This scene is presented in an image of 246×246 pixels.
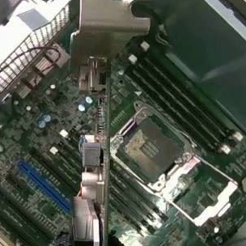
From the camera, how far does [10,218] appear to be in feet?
1.158

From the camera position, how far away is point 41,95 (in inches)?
14.37

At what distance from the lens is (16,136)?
36.0 cm

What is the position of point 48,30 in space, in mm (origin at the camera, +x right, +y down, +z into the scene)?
(-71, -88, 303)

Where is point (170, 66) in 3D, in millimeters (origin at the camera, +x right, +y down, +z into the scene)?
(54, -65, 391)

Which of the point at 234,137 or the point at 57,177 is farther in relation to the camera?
the point at 234,137

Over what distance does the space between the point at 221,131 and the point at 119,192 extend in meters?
0.138

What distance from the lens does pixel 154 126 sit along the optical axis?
1.254 feet

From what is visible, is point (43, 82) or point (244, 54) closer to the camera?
point (244, 54)

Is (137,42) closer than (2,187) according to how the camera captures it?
No

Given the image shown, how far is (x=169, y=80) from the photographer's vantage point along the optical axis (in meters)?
0.389

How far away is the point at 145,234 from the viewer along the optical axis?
1.231ft

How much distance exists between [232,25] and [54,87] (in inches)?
7.80

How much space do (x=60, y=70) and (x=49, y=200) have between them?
15.3 cm

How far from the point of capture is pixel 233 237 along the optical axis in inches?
15.60

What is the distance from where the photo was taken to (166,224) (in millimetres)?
381

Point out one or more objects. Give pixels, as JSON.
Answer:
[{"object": "gpu", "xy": [92, 207]}]

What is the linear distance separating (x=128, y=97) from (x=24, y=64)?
127mm
